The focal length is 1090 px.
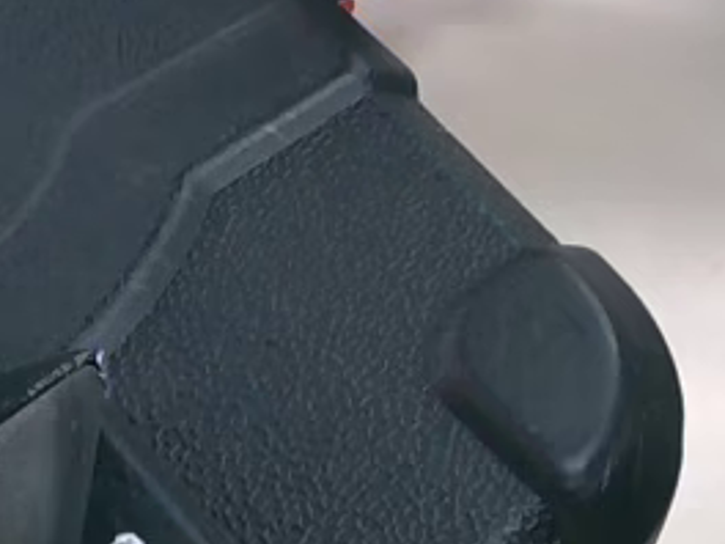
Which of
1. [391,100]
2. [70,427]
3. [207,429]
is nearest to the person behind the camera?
[70,427]

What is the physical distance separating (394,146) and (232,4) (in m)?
0.032

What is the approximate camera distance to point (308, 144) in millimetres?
133

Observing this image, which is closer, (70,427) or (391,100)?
(70,427)

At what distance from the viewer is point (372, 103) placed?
138mm

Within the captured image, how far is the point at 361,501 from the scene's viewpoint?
10.7 cm

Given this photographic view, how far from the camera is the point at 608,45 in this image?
225 millimetres

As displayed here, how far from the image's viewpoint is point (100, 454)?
10.7cm

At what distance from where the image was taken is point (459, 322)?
119 millimetres

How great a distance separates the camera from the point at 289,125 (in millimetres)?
135

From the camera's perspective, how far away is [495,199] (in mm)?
131

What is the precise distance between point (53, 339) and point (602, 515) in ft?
0.197

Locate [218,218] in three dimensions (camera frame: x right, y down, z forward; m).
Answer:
(-0.016, -0.006, 0.125)

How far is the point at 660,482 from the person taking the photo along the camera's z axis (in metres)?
0.116

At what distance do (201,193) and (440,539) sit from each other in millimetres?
49

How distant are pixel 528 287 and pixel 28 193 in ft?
0.188

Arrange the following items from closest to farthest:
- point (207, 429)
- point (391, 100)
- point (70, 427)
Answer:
point (70, 427), point (207, 429), point (391, 100)

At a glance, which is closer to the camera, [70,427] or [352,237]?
[70,427]

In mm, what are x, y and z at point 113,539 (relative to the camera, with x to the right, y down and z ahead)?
(-24, 26, 103)

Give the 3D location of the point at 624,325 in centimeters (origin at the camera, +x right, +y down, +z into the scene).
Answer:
(2.9, 0.6, 12.0)

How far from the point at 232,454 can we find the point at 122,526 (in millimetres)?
13

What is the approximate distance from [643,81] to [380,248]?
0.114 m
